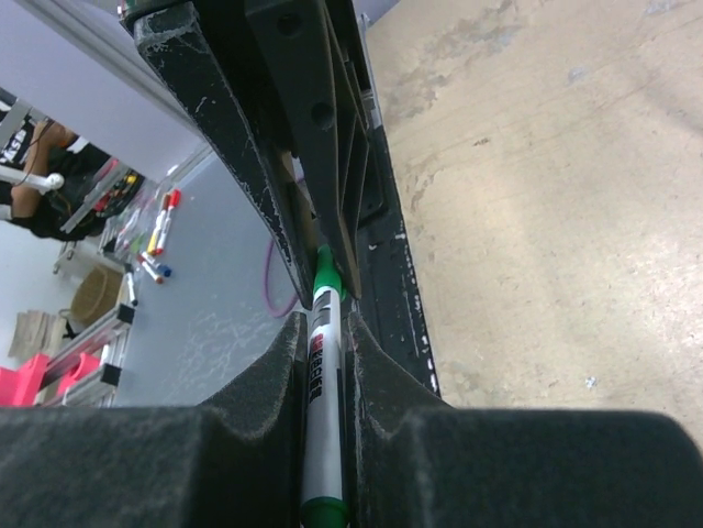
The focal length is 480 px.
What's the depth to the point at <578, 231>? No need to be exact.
About 33 centimetres
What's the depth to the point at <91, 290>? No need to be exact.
About 260 centimetres
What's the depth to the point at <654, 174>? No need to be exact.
About 32 centimetres
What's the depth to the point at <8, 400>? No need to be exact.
About 81 centimetres
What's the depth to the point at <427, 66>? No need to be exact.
About 55 centimetres
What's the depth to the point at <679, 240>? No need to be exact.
About 29 centimetres
